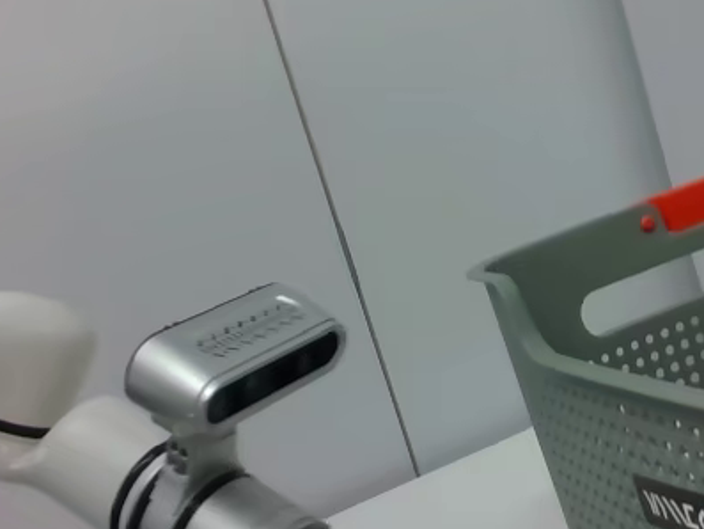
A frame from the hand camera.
Which one is closer up, the spot at pixel (34, 364) or the spot at pixel (174, 11)? Answer: the spot at pixel (34, 364)
Camera distance of the spot at pixel (389, 465)? Answer: 89.2 centimetres
Measure how far the spot at pixel (68, 116) and the spot at pixel (672, 116) are from each other. Answer: 48.1 centimetres
What depth does the camera see the spot at pixel (557, 465) at? Answer: 52.3 centimetres
Find the distance between the spot at pixel (68, 116) and the camera. Answer: 79.4 centimetres
